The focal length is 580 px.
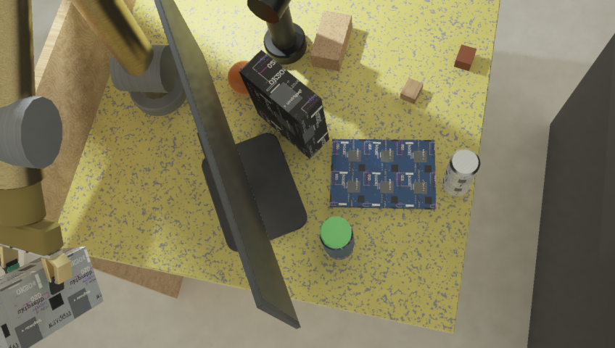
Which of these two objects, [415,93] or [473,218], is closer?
[415,93]

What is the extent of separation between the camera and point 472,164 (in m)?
1.024

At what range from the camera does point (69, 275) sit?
0.823 meters

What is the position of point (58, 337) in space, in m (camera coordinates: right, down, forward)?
(-0.852, 0.559, 1.993)

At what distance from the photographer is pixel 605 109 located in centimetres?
146.1

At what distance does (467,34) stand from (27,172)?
91.2cm

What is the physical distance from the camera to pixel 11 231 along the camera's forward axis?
2.666 ft

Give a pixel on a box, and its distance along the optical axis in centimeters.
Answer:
(286, 104), 103.4 centimeters

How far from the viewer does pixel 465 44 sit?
1.248 meters

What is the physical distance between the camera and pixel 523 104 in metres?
2.078

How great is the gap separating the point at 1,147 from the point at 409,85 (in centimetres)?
77.4

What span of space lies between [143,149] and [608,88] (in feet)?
3.742

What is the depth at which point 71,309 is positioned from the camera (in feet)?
2.866

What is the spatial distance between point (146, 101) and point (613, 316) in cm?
106.2

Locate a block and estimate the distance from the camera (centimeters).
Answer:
[411, 90], 120.2 centimeters

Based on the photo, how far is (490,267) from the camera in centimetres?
191.1

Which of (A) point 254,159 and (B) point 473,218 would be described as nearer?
(A) point 254,159

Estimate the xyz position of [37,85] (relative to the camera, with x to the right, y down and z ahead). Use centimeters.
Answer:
(-50.2, -16.4, 108.3)
